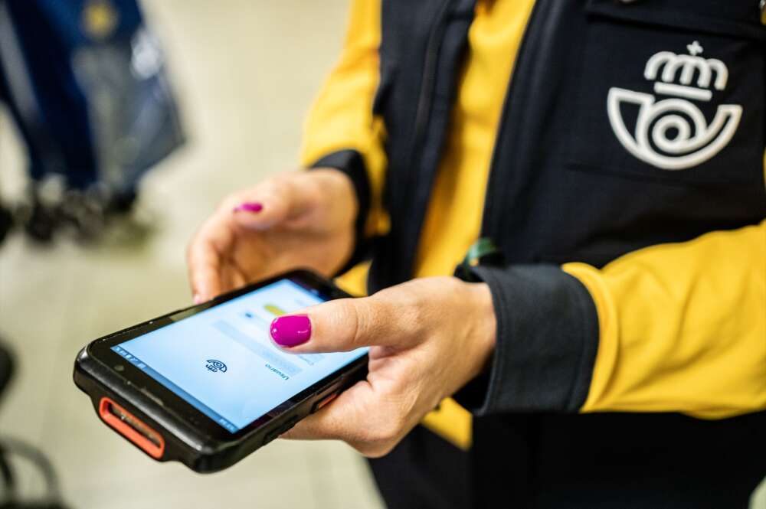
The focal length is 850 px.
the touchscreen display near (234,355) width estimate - 0.060 meters.
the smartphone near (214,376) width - 0.071 meters.
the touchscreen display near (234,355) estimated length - 0.118 meters.
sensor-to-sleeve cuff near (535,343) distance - 0.416 meters.
